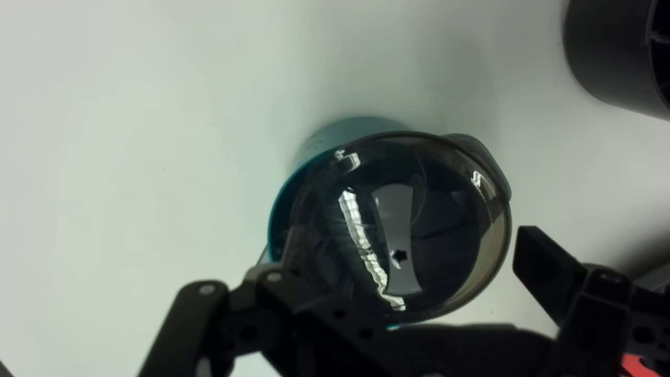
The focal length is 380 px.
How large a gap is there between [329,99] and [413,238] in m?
0.116

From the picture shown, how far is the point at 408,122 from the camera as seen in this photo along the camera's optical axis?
10.34 inches

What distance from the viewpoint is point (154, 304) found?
0.321 m

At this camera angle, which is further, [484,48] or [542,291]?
[484,48]

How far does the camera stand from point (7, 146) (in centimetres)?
27.1

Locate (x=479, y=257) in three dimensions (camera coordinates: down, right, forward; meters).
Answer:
(0.035, 0.073, 0.199)

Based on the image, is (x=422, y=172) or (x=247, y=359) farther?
(x=247, y=359)

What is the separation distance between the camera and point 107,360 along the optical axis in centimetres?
34.4

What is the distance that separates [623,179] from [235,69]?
283 mm

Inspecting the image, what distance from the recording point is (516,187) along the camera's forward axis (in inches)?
11.00

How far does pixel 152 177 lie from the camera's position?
0.914 ft

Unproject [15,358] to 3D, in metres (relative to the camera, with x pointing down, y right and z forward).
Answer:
(0.151, -0.288, 0.345)

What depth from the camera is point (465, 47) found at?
9.65 inches

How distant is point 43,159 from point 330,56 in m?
0.217

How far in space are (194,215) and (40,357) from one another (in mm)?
212

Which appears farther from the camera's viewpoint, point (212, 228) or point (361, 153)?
point (212, 228)

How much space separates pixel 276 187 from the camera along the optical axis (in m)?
0.281

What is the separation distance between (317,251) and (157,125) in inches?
5.91

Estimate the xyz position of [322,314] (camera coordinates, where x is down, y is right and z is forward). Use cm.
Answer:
(3.0, -0.3, 9.1)

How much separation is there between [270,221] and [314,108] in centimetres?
9.5

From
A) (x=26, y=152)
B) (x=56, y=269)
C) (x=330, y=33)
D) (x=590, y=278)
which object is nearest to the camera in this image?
(x=590, y=278)

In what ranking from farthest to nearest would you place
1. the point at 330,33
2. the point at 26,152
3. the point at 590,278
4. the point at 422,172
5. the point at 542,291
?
the point at 26,152 > the point at 330,33 > the point at 422,172 > the point at 542,291 > the point at 590,278

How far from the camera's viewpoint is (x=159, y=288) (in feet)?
1.033
